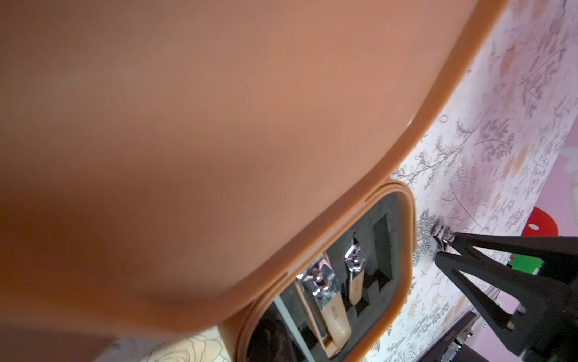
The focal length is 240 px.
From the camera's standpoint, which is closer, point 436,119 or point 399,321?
point 436,119

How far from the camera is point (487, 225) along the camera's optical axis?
0.958 feet

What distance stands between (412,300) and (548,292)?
88 mm

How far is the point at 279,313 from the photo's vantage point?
92 millimetres

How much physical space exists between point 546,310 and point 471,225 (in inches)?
3.71

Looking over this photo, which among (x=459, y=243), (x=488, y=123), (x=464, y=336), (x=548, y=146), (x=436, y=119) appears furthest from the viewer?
(x=464, y=336)

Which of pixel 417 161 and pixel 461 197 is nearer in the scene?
pixel 417 161

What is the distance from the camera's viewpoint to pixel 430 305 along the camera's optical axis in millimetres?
259

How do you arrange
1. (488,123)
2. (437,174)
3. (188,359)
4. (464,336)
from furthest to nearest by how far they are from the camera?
(464,336)
(488,123)
(437,174)
(188,359)

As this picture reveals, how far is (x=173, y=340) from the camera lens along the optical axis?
0.080 meters

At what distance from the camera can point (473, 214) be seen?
248mm

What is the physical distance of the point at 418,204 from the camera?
16.8 cm

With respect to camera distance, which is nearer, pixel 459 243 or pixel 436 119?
pixel 436 119

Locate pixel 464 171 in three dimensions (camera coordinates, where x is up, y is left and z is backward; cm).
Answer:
(0.6, -14.0, -19.8)

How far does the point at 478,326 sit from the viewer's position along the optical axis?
1.460 feet

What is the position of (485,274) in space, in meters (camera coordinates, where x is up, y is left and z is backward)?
(-0.072, -0.160, -0.199)

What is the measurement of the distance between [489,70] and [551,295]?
15.1cm

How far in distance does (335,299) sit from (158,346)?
0.261 feet

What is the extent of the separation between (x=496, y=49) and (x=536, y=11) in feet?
0.175

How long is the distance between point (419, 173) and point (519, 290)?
4.84 inches

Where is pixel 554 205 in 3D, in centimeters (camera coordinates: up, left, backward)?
(-4.4, -48.6, -46.1)

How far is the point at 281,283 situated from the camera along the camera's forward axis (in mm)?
92

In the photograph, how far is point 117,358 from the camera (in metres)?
0.071
